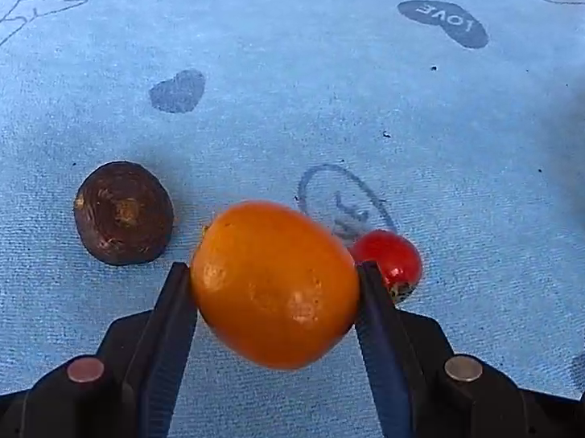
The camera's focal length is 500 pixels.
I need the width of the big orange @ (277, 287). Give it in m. 0.040 meters
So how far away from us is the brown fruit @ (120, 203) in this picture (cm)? 18.3 centimeters
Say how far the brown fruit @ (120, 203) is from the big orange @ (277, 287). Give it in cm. 10.0 centimeters
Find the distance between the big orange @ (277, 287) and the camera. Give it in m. 0.102 meters
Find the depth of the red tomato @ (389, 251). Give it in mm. 178 millimeters
